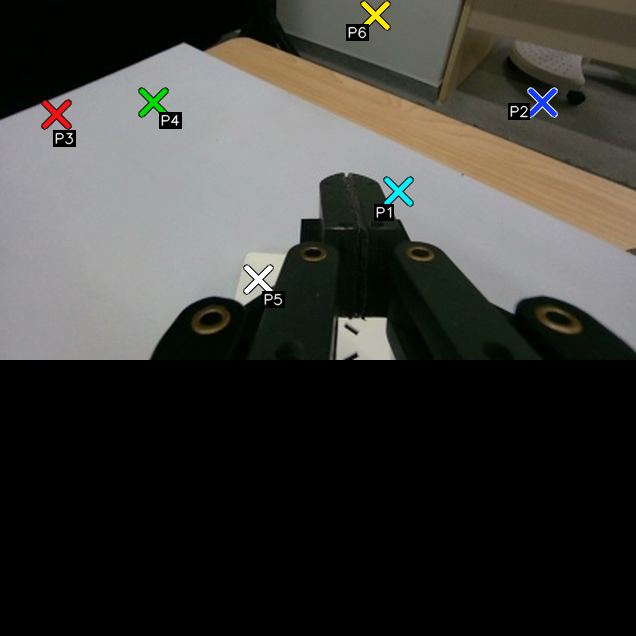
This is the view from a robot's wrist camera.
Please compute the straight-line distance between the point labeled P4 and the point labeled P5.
Approximately 266 millimeters
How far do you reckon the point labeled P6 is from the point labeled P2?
Approximately 818 millimeters
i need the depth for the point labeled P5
Approximately 187 millimeters
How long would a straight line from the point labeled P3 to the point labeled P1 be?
Approximately 364 millimeters
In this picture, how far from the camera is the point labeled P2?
Approximately 1412 millimeters
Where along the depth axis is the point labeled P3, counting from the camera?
Approximately 347 millimeters
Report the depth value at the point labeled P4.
Approximately 358 millimeters
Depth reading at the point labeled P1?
Approximately 262 millimeters
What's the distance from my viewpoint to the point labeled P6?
Approximately 1368 millimeters
